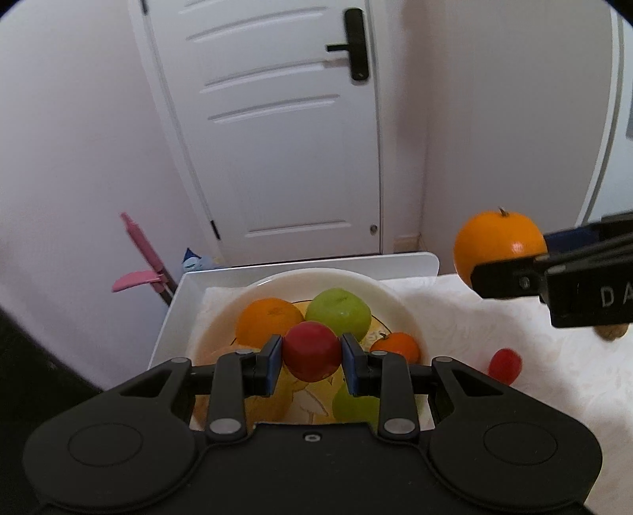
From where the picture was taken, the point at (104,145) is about 650 millimeters away.
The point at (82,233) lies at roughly 588 millimeters from the camera.
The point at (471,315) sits 261 millimeters from the camera.
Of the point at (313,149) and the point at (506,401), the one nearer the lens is the point at (506,401).
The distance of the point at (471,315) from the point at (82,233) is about 838 millimeters.
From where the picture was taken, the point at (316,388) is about 229 millimeters away.
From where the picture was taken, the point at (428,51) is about 743 millimeters away.
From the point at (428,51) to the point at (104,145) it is 1090 millimeters.
